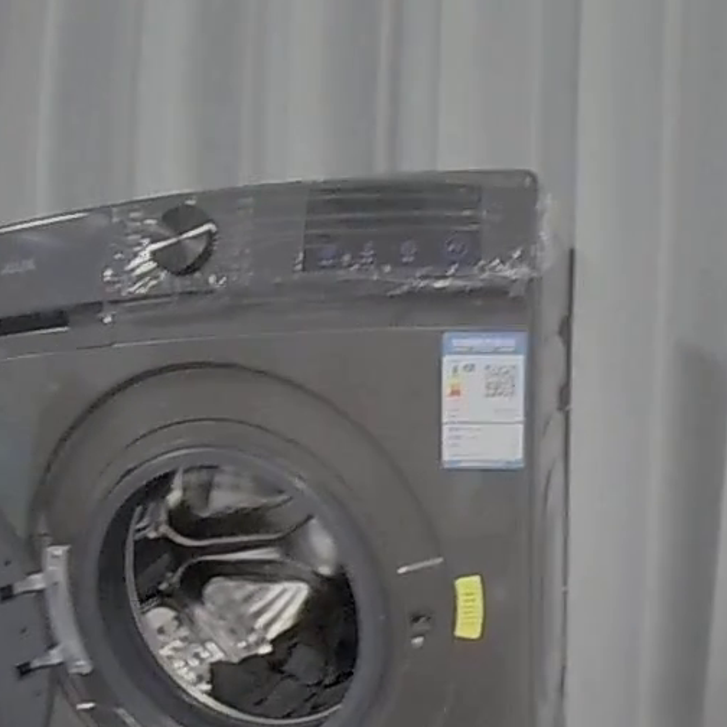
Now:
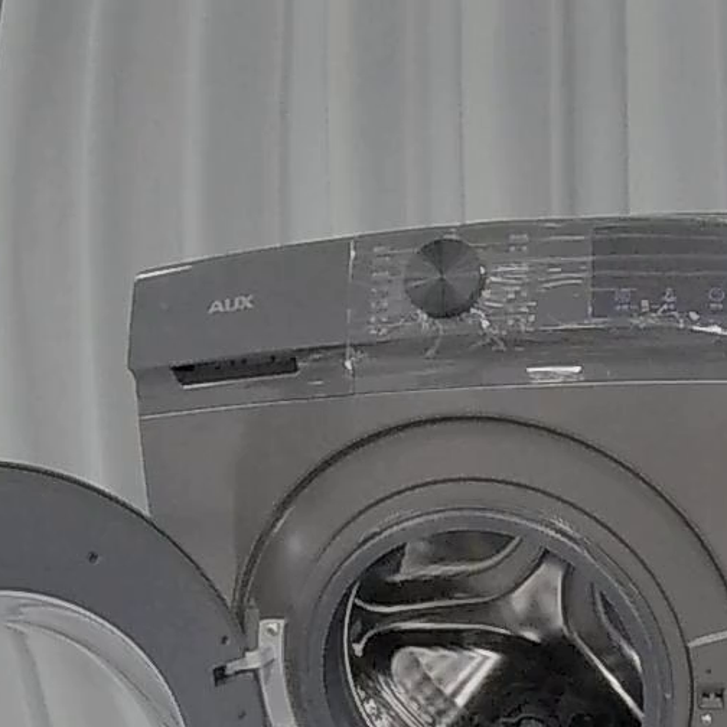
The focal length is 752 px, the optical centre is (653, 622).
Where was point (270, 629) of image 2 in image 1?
[55, 555]
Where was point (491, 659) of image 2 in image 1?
[302, 592]
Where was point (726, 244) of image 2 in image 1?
[424, 201]
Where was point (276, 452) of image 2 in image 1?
[53, 397]
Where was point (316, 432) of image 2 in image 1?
[84, 378]
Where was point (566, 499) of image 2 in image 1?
[287, 437]
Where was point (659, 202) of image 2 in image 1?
[465, 159]
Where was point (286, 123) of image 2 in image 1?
[136, 82]
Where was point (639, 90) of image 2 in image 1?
[451, 50]
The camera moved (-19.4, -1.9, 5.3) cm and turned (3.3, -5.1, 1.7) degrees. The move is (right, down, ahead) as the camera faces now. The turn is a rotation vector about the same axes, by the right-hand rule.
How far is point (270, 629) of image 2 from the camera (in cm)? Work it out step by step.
Same point in image 1: (55, 555)
Lens distortion: too large to triangulate
Depth by eye ≈ 60.9 cm
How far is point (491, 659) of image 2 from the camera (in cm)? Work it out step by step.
Same point in image 1: (302, 592)
Lens distortion: too large to triangulate
Depth by eye ≈ 91.9 cm
